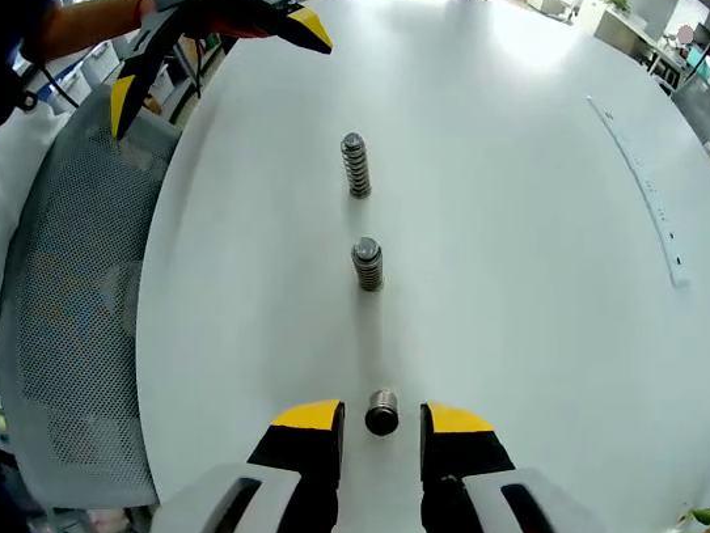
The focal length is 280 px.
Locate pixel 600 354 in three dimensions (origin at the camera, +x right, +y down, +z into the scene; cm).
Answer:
(19.4, 7.0, 14.8)

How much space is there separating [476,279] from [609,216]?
0.572 ft

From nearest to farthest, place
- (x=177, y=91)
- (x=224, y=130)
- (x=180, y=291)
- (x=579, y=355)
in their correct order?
(x=579, y=355), (x=180, y=291), (x=224, y=130), (x=177, y=91)

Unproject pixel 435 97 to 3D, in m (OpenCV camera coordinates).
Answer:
(0.081, -0.178, 0.243)

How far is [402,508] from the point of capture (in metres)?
0.13

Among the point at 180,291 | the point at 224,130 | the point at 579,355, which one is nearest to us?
the point at 579,355

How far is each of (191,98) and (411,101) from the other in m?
1.98

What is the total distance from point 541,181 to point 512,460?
0.23 meters

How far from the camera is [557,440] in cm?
13.3

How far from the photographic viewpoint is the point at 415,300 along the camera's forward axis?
180 mm

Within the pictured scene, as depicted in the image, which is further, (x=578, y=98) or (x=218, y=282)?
(x=578, y=98)

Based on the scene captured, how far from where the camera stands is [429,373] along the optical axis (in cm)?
16.4

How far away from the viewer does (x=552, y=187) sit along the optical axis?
0.20m

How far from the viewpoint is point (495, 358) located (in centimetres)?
16.2

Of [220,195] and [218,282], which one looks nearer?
[218,282]

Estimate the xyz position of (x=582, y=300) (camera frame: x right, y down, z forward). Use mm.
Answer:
(178, 26, 165)

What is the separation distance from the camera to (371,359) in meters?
0.17

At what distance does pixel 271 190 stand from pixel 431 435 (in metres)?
0.21

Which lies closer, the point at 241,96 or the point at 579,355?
the point at 579,355

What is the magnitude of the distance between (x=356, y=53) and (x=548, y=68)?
29.3 cm

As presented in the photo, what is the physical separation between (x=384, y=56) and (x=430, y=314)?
1.038 ft

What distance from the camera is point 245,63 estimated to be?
313 millimetres

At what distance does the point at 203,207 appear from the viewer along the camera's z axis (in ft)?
0.74
